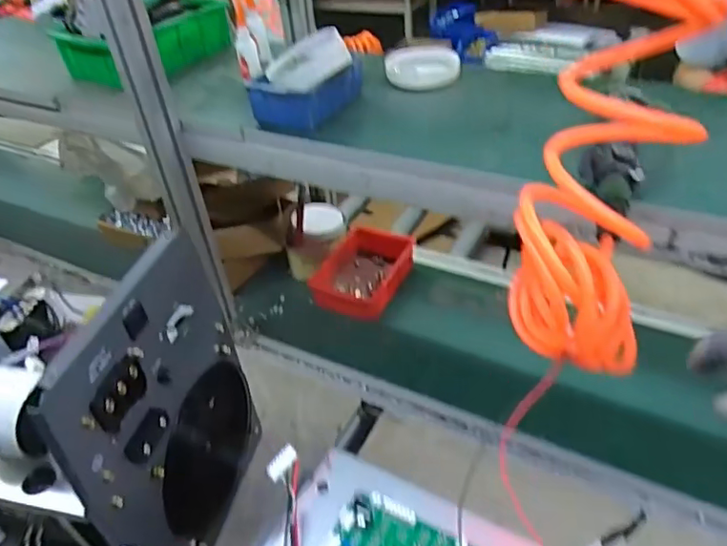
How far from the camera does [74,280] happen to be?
1.126 metres

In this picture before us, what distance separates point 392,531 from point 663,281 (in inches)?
28.65

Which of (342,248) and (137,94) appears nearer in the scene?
(137,94)

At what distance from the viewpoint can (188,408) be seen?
0.611 meters

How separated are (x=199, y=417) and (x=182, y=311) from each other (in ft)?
0.437

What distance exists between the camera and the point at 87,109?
2.936 feet

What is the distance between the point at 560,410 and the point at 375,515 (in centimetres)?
47.7

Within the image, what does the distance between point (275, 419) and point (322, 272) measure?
285 millimetres

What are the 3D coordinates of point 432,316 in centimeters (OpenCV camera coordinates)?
(11.3, 7.1, 91.7)

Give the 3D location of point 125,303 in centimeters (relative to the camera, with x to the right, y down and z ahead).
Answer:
(-21.0, 2.6, 49.7)

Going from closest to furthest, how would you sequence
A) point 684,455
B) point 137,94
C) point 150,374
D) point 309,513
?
point 309,513, point 150,374, point 137,94, point 684,455

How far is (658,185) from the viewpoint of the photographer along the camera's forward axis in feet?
1.774

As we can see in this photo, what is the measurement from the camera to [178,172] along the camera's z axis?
2.542ft

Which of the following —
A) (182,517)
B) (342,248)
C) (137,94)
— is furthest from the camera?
(342,248)

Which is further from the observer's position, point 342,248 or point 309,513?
point 342,248

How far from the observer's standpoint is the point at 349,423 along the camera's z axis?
32.83 inches

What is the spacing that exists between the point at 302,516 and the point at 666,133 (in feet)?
1.301

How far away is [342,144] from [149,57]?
0.841 feet

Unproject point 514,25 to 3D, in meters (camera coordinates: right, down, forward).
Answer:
(0.486, -0.796, 1.812)

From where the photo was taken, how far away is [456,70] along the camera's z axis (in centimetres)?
77.9

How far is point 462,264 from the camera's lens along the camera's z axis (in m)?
1.075

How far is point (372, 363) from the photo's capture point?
35.71 inches

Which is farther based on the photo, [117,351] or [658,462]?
[658,462]
